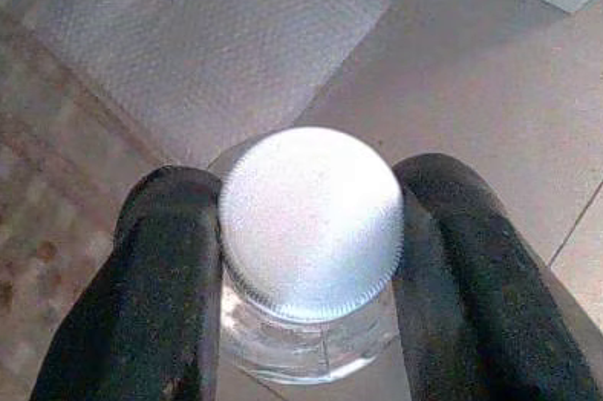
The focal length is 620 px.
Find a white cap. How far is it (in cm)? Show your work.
Pixel: (309, 199)
Opposite edges: (310, 127), (310, 322)
Apparent span = 322 − 127 = 195 px
Physical span ≈ 2.7 cm
Depth = focal length × physical span ÷ apparent span = 620 × 2.7 ÷ 195 = 8.6 cm
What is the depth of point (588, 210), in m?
0.600
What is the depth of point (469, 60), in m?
0.623
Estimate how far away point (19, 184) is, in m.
0.743
